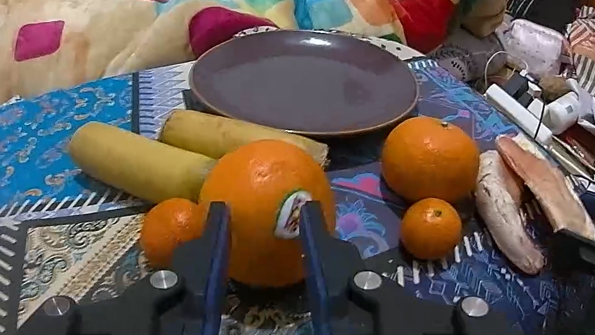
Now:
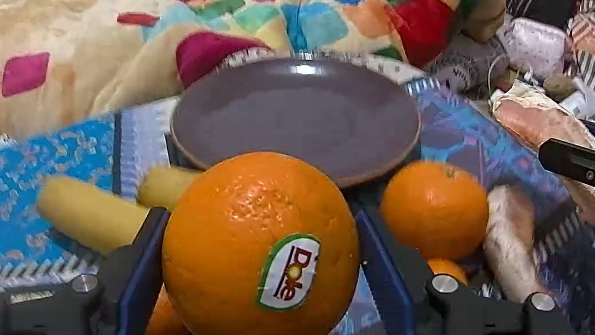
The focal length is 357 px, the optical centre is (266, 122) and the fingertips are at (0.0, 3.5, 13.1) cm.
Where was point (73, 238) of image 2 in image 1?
[92, 177]
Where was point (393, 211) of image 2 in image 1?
[391, 155]
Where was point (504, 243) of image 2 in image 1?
[494, 191]
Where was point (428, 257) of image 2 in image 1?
[423, 198]
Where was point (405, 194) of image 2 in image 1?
[403, 141]
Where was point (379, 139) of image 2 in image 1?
[381, 101]
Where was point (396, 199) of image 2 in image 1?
[395, 145]
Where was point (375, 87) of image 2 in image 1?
[378, 59]
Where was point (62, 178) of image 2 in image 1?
[84, 124]
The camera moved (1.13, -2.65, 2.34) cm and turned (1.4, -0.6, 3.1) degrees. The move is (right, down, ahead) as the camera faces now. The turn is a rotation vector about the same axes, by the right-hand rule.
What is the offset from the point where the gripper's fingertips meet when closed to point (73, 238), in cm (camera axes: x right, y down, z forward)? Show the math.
Match in image 1: (92, 177)
Lens distortion: too large to triangulate
Depth by eye ≈ 18.5 cm
Right of the camera ≈ -11.7 cm
Down from the camera ≈ 7.1 cm
Offset = (right, down, depth) - fingertips = (-11.7, 7.1, 18.5) - (0.0, 3.5, 13.1) = (-11.7, 3.6, 5.4) cm
Would the fingertips close on that exact spot? no
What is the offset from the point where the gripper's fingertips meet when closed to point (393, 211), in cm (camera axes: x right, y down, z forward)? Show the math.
Match in image 1: (391, 155)
Lens distortion: too large to triangulate
Depth by eye ≈ 16.8 cm
Right of the camera ≈ 6.4 cm
Down from the camera ≈ 4.5 cm
Offset = (right, down, depth) - fingertips = (6.4, 4.5, 16.8) - (0.0, 3.5, 13.1) = (6.4, 1.0, 3.7) cm
Would the fingertips close on that exact spot? no
